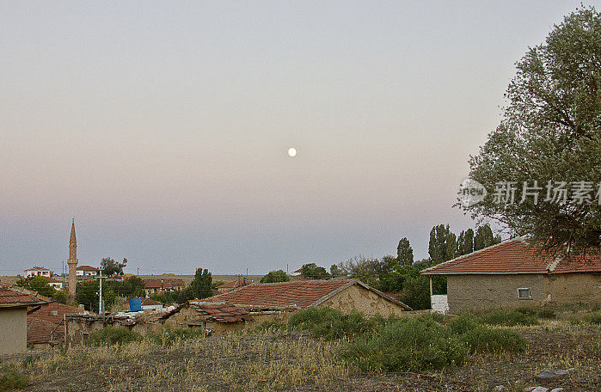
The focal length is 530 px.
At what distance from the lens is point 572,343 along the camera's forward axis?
11.2 m

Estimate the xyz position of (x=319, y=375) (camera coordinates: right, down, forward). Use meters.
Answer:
(0.31, 2.93, 8.70)

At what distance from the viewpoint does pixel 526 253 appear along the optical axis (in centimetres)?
2765

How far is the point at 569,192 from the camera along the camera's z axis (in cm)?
1062

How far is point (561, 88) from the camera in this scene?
38.6 ft

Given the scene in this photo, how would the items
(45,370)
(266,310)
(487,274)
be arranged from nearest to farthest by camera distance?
(45,370) < (266,310) < (487,274)

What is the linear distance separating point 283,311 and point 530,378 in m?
14.7

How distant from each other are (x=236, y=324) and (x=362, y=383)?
1091 cm

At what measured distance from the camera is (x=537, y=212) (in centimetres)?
1148

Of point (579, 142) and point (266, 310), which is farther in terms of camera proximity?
point (266, 310)

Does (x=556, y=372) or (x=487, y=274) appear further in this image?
(x=487, y=274)

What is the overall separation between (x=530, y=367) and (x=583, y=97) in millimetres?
5710

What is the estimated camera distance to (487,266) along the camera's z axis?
27338 millimetres

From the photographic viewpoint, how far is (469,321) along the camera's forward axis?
1159cm

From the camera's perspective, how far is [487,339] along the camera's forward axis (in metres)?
10.6

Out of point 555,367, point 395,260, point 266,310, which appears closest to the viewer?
point 555,367

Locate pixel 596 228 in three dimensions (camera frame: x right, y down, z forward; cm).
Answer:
(594, 65, 1060)

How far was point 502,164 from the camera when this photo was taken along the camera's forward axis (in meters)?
11.6

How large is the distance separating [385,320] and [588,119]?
7343 millimetres

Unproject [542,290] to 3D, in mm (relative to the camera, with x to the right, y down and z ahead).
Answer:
(11375, 4434, 24898)

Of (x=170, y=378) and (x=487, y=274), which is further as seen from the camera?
(x=487, y=274)

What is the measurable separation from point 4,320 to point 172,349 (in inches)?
389

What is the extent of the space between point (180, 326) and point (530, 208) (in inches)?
510
